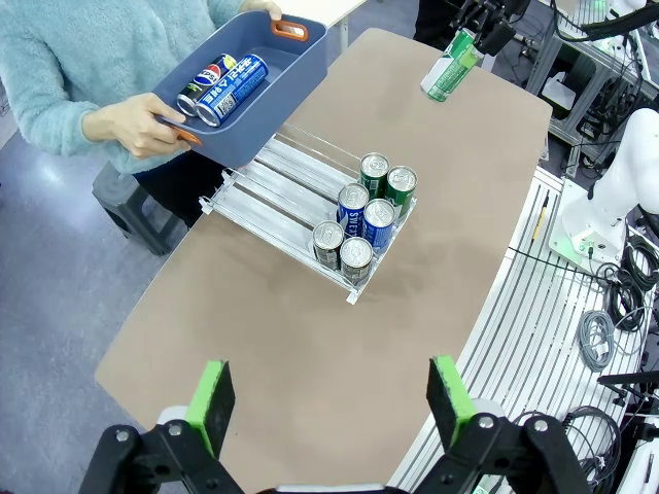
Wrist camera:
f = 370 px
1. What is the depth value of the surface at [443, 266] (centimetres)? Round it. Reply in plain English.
The surface at [443, 266] lies at roughly 71 centimetres from the camera.
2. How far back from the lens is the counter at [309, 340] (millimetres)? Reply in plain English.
In camera coordinates, the counter at [309, 340] has a depth of 663 millimetres.
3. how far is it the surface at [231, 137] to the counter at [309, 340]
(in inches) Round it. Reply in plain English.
The counter at [309, 340] lies at a distance from the surface at [231, 137] of about 15 inches.
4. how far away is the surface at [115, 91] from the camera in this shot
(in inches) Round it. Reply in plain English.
In camera coordinates, the surface at [115, 91] has a depth of 22 inches.
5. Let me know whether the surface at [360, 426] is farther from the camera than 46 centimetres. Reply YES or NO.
YES
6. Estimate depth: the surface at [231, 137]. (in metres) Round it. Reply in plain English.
The surface at [231, 137] has a depth from the camera of 0.48 metres.
